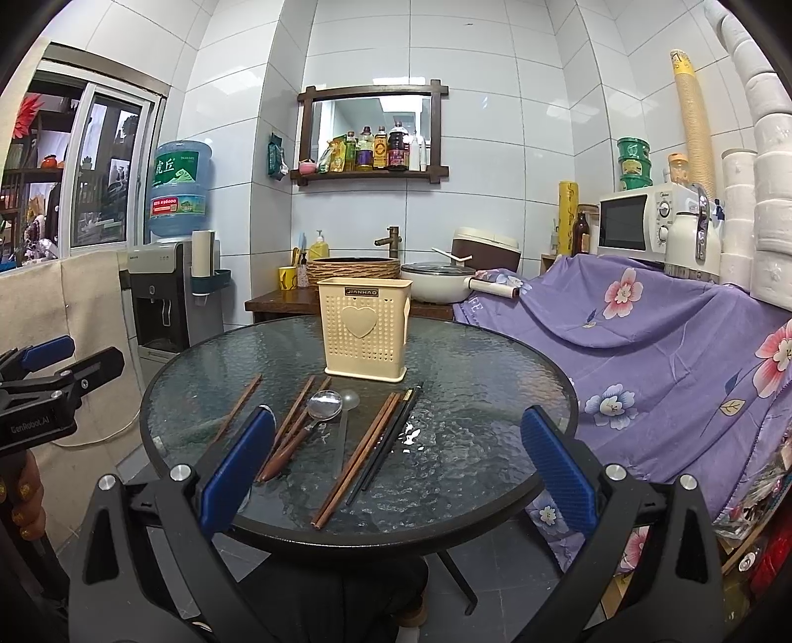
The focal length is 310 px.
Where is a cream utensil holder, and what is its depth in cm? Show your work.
Location: (364, 313)
Edges: (322, 325), (406, 331)
Span in the image = √((406 - 322)² + (331 - 325)²) = 84 px
True span ≈ 13.9 cm
Depth = focal length · true span / span in the image = 310 · 13.9 / 84 = 51.3 cm
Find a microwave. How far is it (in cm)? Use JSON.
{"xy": [636, 219], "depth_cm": 74.4}
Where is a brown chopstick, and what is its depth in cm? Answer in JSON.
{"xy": [257, 380], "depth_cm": 46.3}
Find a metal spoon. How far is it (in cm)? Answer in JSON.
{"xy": [350, 398], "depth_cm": 40.8}
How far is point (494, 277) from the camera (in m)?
1.060
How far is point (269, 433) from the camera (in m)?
0.102
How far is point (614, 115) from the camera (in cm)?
85.2
